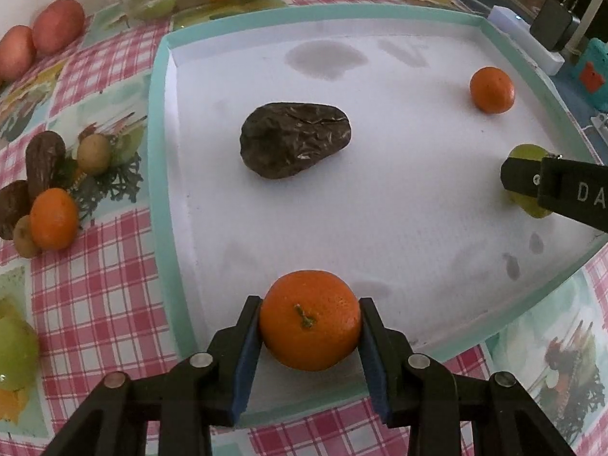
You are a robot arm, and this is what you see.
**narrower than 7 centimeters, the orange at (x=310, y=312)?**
Yes

